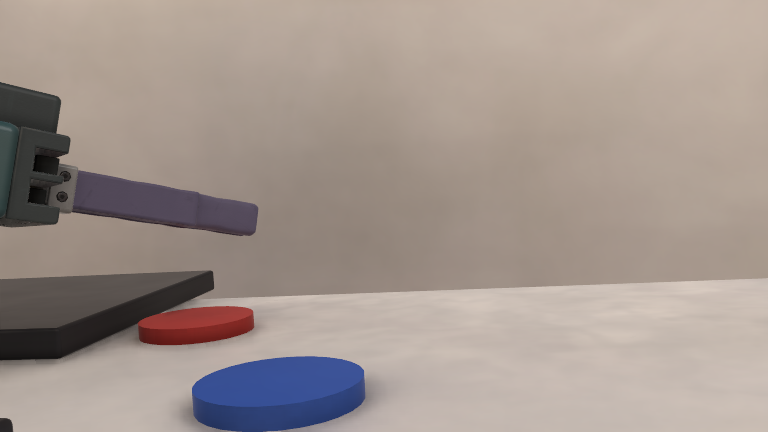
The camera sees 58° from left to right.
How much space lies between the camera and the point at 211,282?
1.698 feet

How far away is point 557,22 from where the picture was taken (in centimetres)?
111.8

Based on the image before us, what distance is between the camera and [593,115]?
1120 mm

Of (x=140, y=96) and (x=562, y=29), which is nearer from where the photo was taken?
(x=562, y=29)

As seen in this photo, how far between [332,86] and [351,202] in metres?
0.198

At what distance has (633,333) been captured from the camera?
31.3 cm

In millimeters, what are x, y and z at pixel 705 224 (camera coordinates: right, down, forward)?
(513, 14, 1109)

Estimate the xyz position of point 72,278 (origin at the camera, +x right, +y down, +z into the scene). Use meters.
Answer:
(-0.234, 0.047, 0.521)

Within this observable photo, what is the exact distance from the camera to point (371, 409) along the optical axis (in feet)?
0.756

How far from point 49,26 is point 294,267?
608mm

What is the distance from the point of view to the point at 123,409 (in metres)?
0.246

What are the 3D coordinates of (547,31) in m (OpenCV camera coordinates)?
(0.264, -0.298, 1.121)

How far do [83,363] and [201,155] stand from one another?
3.025ft

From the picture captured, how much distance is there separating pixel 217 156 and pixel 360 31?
32.5 centimetres

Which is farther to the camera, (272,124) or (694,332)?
(272,124)

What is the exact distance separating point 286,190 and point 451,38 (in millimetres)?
376

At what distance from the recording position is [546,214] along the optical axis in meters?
1.138

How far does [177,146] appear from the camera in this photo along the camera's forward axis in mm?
1209

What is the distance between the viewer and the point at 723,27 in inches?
42.82

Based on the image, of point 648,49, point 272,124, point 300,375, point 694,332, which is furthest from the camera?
point 272,124

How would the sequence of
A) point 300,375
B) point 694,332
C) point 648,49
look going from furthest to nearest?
point 648,49, point 694,332, point 300,375

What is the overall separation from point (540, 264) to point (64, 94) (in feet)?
2.883

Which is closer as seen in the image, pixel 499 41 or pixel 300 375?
pixel 300 375
